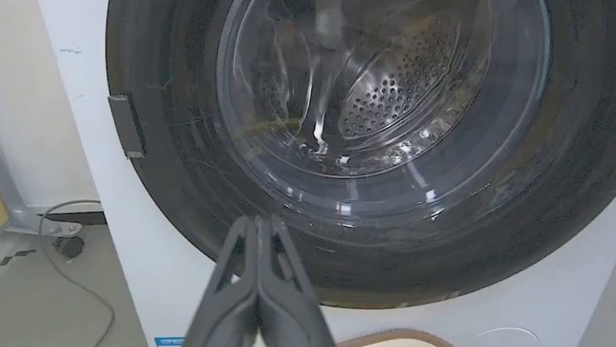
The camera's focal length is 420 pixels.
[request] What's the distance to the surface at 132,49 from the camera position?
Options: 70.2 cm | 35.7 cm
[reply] 35.7 cm
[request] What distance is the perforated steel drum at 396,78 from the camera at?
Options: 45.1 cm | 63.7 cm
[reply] 45.1 cm
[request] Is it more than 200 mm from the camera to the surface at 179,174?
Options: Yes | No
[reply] Yes
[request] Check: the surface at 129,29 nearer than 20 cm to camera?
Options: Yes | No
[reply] No
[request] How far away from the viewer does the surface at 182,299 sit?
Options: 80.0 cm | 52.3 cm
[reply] 52.3 cm
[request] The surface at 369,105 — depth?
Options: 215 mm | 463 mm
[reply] 463 mm
